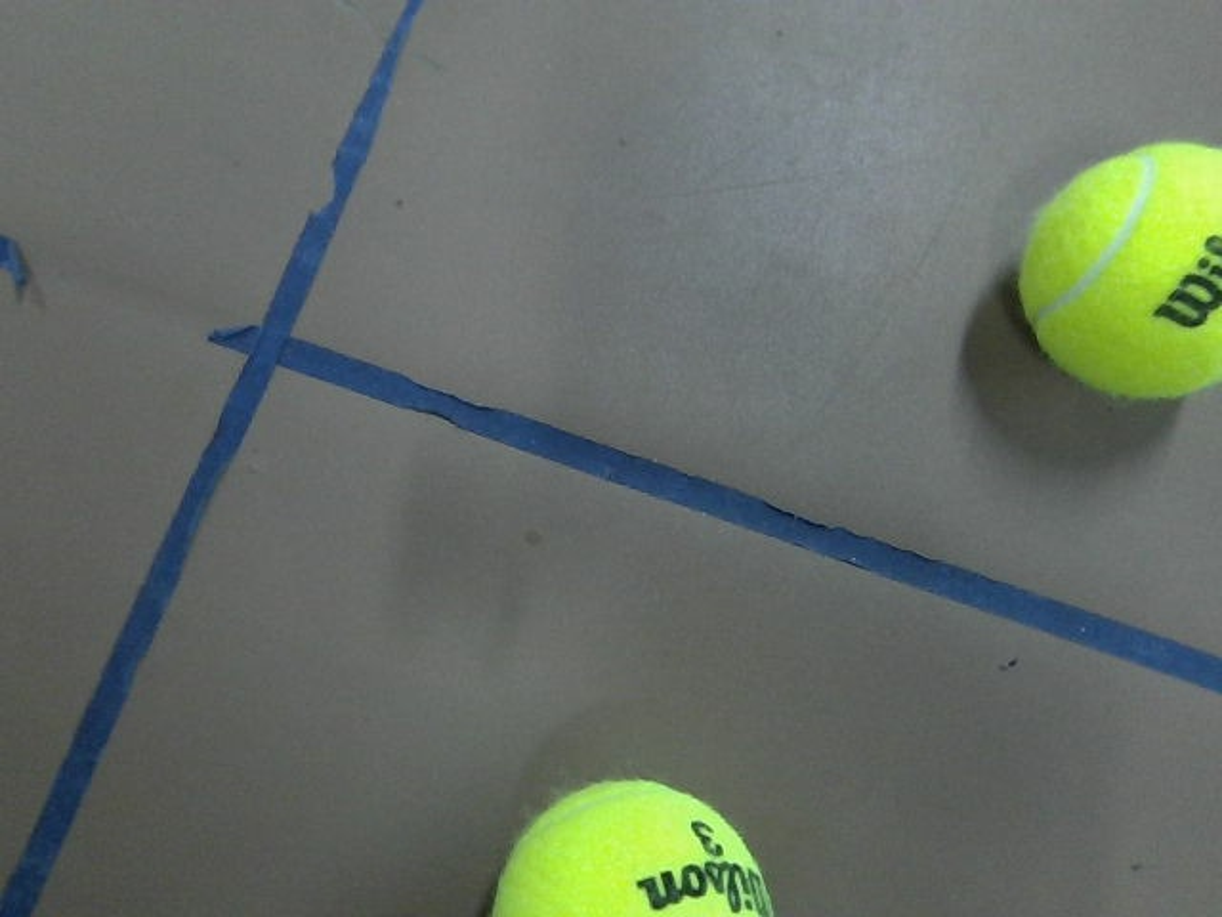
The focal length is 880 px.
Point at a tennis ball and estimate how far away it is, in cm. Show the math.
Location: (1121, 258)
Opposite edges: (1119, 155), (1119, 394)
Size in pixels = 394 - 155 = 239 px
True size ≈ 6.4 cm
Distance from the camera = focal length · true size / size in pixels = 880 · 6.4 / 239 = 23.6 cm
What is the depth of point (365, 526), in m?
0.27
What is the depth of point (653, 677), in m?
0.26
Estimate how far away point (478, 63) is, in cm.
29.2
